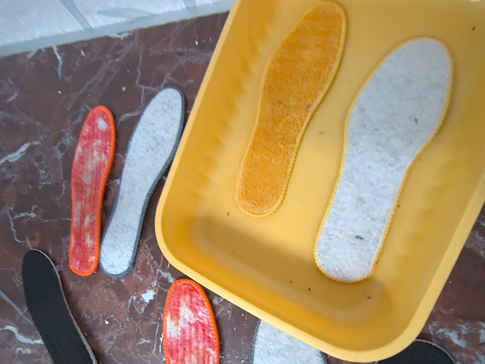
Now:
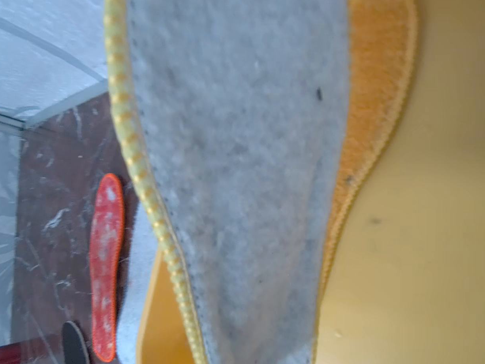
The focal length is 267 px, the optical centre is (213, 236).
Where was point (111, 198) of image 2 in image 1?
[102, 128]
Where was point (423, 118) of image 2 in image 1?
[347, 76]
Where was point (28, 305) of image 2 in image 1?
out of view
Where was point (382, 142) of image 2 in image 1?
[327, 86]
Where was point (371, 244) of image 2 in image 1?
[319, 146]
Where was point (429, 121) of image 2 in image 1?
[350, 78]
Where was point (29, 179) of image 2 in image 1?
out of view
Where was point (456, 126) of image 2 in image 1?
[362, 81]
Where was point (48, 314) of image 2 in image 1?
out of view
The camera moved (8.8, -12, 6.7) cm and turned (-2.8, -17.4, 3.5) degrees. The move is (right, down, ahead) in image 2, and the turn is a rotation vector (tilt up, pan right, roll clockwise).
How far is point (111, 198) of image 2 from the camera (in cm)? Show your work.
Match in image 1: (102, 128)
Lens distortion: small, but non-square pixels can throw off triangulation
Depth ≈ 36.4 cm
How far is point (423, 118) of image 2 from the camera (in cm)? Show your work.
Match in image 1: (347, 76)
Lens distortion: small, but non-square pixels can throw off triangulation
Depth ≈ 15.8 cm
